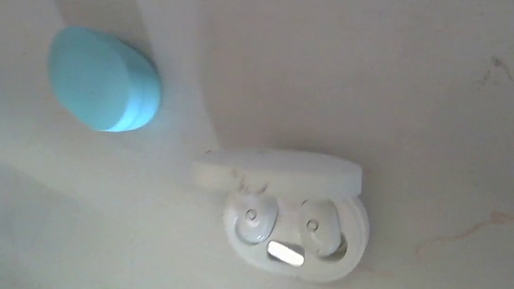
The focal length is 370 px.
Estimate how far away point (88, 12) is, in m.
0.20
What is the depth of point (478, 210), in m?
0.13
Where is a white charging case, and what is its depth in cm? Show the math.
Pixel: (297, 249)
Endpoints: (223, 215), (367, 215)
Size in the image = 367 - 223 = 144 px
Actual size ≈ 5.9 cm
Distance = focal length · actual size / size in the image = 370 · 5.9 / 144 = 15.2 cm
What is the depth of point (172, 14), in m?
0.17
